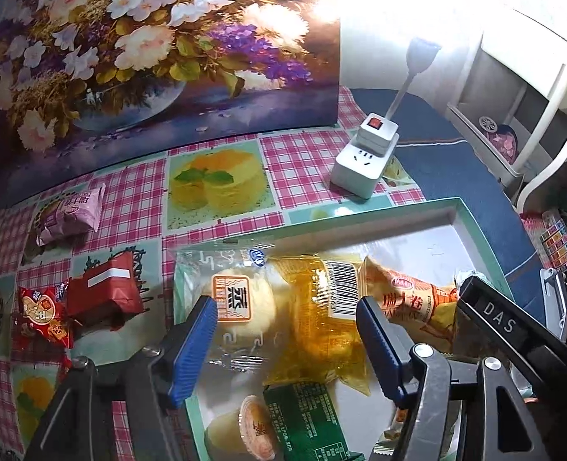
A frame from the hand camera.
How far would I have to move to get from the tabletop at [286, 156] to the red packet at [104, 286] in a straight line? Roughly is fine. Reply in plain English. Somewhere around 10 inches.
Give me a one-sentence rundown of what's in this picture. A black gripper with blue pads hovers over a tray of packaged snacks on a checkered tablecloth, with more snacks, a white power strip and a flower picture around it.
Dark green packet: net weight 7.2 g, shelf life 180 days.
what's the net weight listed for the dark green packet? The dark green packet's net weight is listed as 7.2 g.
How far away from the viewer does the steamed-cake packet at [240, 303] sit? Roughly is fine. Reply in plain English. Roughly 6 inches.
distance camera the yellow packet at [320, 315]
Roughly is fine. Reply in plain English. 6 inches from the camera.
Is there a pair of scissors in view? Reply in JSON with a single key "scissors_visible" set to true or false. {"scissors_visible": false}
